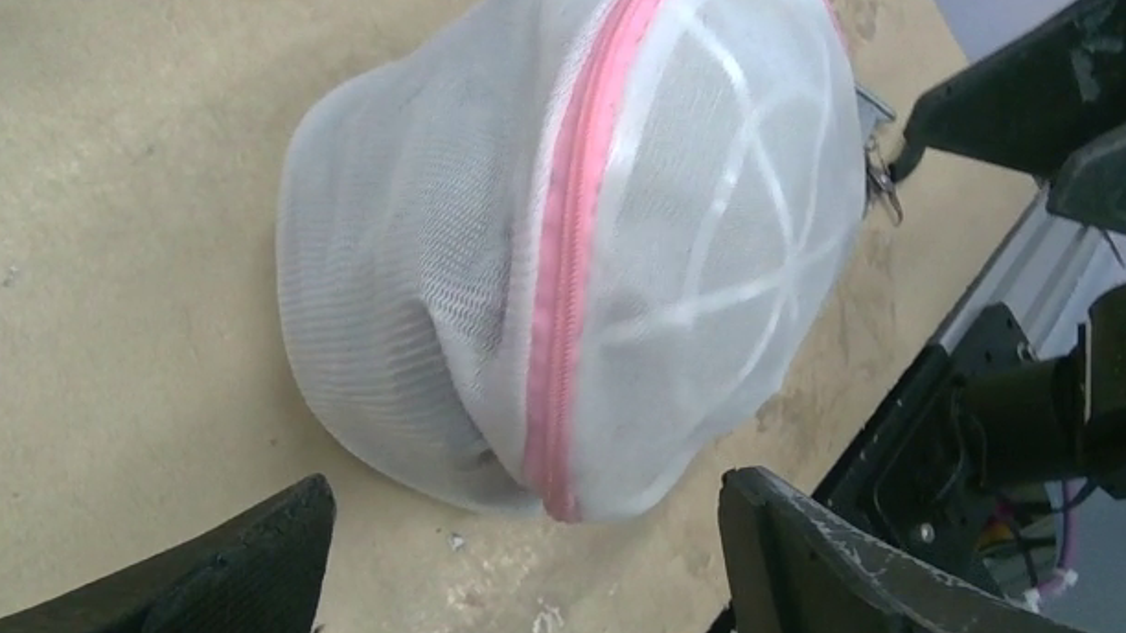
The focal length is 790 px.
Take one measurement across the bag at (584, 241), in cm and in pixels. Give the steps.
True span ≈ 16.6 cm
Edges: (311, 409), (853, 78)
Span in pixels = √((853 − 311)² + (409 − 78)²) = 635 px
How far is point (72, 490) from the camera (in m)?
0.213
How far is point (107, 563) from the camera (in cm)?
21.3
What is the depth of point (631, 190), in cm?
15.2
